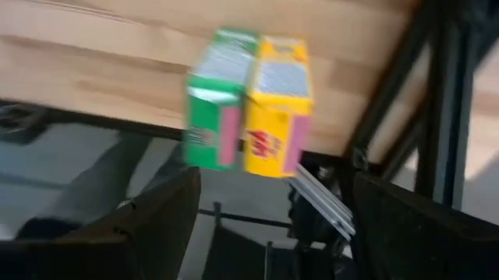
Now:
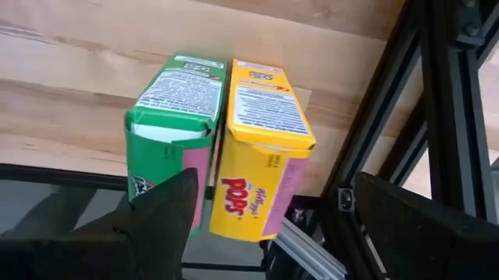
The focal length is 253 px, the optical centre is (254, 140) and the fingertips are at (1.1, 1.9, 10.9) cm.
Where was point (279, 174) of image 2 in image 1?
[288, 127]
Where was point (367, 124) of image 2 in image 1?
[385, 92]
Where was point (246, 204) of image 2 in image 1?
[268, 149]
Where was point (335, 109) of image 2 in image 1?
[356, 76]
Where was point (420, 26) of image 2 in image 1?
[432, 2]
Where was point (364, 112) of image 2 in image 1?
[384, 80]
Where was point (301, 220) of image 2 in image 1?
[325, 178]
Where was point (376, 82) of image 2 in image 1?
[395, 53]
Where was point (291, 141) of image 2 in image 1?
[295, 103]
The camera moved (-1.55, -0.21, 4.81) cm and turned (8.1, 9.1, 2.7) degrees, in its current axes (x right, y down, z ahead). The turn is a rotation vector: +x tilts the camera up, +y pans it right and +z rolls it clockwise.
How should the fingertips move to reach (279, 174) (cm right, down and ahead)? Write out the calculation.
Match in image 1: (288, 127)
Lens distortion: small
Without the rotation = (288, 127) rotated by (-8.1, -9.1, -2.7) degrees = (248, 162)
Shift in x = 248 - 279 = -31 px
Pixels from centre = 248 - 254 = -6 px
Depth = (focal length * move right - pixels from centre * move ahead) / shift = (253 * (-1.55) - (-6) * 4.81) / (-31) = (-392.15 - (-28.86)) / (-31) = -363.29 / (-31) = 11.7 cm
Right of the camera = (x - centre x) * depth / focal length = (279 - 254) * 11.7 / 253 = 1.2 cm
Down from the camera = (y - centre y) * depth / focal length = (174 - 140) * 11.7 / 253 = 1.6 cm
From the fingertips = (right, down, depth) - fingertips = (1.2, 1.6, 11.7) - (1.1, 1.9, 10.9) = (0.1, -0.3, 0.8) cm
Is that point where the fingertips would close? maybe
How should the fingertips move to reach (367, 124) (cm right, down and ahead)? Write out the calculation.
Match in image 1: (385, 92)
Lens distortion: small
Without the rotation = (385, 92) rotated by (-8.1, -9.1, -2.7) degrees = (334, 126)
Shift in x = 334 - 367 = -33 px
Pixels from centre = 334 - 254 = 80 px
Depth = (focal length * move right - pixels from centre * move ahead) / shift = (253 * (-1.55) - 80 * 4.81) / (-33) = (-392.15 - 384.8) / (-33) = -776.95 / (-33) = 23.5 cm
Right of the camera: about 10.6 cm
Down from the camera: about -1.6 cm
From the fingertips = (right, down, depth) - fingertips = (10.6, -1.6, 23.5) - (1.1, 1.9, 10.9) = (9.5, -3.5, 12.6) cm
Is that point where the fingertips would close? no
